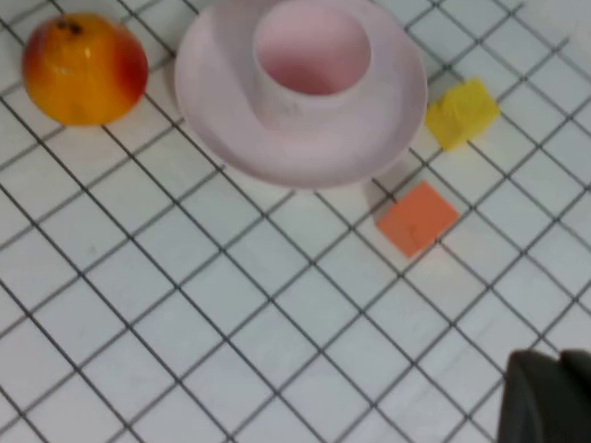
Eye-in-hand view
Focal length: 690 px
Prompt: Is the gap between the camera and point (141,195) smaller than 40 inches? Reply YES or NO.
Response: YES.

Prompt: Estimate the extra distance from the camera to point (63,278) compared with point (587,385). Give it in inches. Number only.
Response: 14.1

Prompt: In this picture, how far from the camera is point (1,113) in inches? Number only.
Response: 19.4

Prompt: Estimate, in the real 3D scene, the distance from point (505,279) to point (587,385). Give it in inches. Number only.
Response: 16.9

